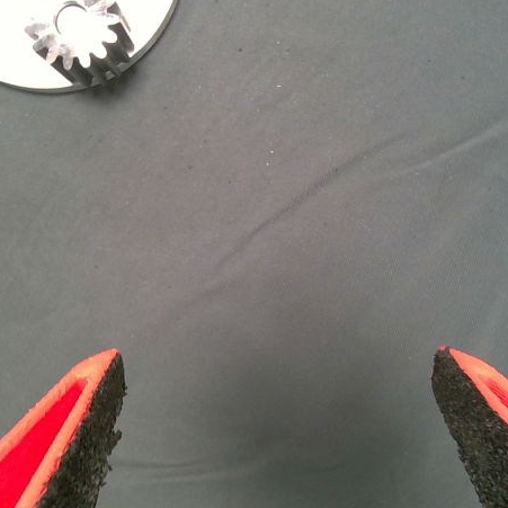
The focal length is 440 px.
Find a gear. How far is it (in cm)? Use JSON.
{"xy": [78, 29], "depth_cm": 19.3}
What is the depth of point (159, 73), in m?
0.221
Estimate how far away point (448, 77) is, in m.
0.222
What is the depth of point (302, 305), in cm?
23.2
